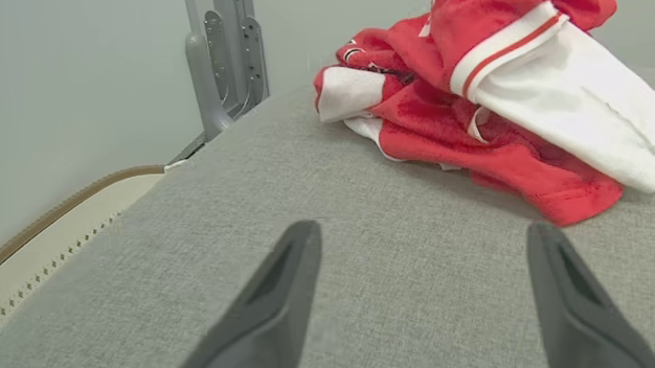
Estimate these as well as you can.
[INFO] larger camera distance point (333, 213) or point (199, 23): Point (199, 23).
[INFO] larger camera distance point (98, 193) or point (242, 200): Point (98, 193).
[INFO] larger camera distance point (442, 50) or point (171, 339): Point (442, 50).
